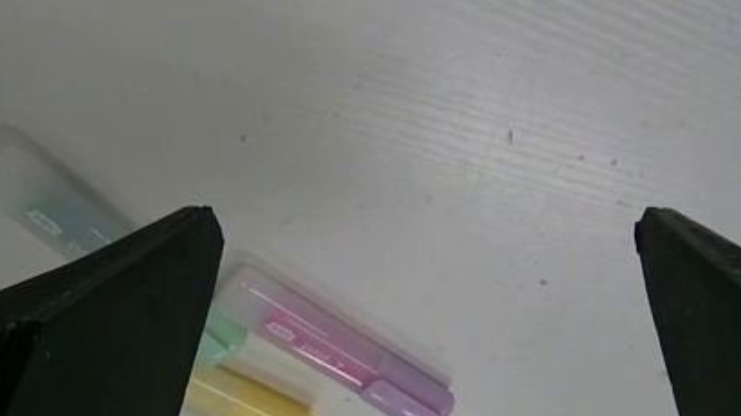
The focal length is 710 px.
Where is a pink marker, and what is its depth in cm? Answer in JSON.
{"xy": [276, 314], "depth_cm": 28.1}
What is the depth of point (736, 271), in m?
0.104
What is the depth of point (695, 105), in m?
0.266
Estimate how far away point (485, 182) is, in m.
0.274
